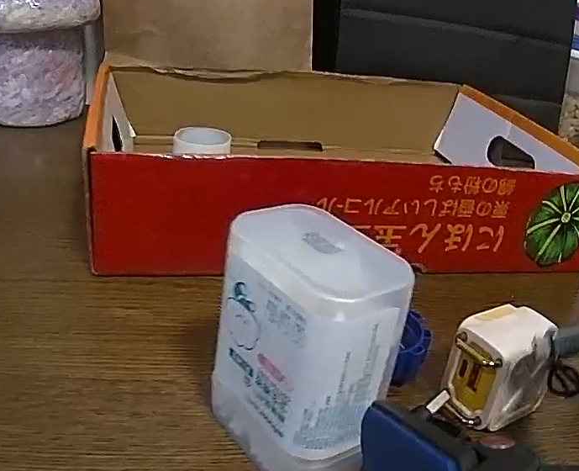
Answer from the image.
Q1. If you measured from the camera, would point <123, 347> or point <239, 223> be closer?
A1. point <239, 223>

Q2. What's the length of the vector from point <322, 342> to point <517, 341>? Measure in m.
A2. 0.105

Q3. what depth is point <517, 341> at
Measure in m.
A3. 0.243

